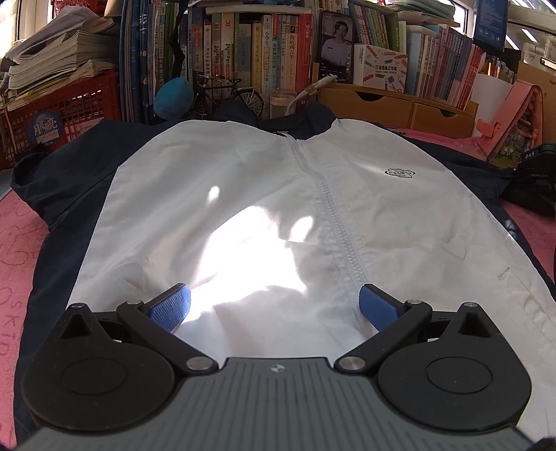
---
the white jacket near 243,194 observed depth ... 21 cm.
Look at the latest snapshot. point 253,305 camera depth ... 14 cm.
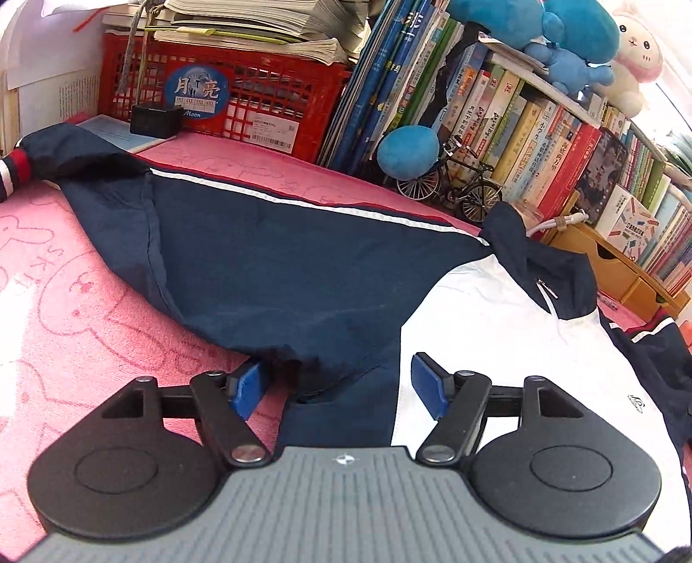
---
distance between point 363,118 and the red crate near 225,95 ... 18 cm.
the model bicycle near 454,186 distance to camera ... 43 cm.
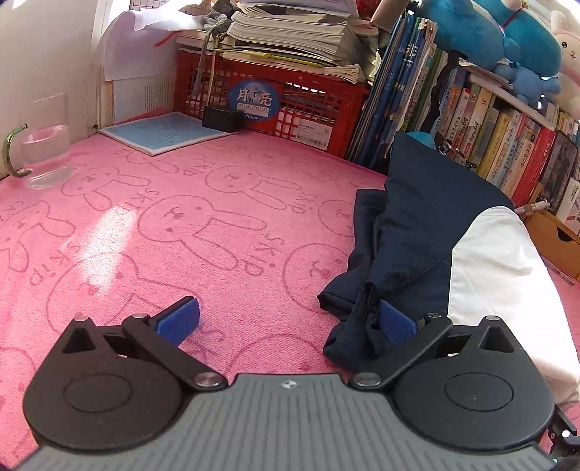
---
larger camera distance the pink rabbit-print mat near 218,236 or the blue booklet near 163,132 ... The blue booklet.
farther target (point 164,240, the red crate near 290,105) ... The red crate near 290,105.
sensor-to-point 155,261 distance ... 18 cm.
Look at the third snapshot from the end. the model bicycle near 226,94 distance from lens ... 45 cm.
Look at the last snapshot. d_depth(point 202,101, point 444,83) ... 12 cm.
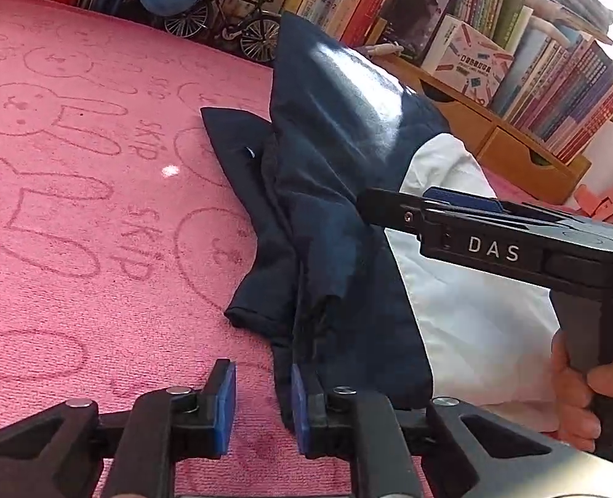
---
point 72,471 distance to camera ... 7 cm.
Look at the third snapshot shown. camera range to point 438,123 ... 39 cm.
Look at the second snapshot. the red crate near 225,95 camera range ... 34 cm.
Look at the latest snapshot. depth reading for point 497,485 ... 6 cm.
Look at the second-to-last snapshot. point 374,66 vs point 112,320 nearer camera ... Point 112,320.
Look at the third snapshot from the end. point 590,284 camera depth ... 34 cm.
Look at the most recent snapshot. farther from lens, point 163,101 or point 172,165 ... Point 163,101.
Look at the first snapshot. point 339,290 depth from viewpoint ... 15 cm.
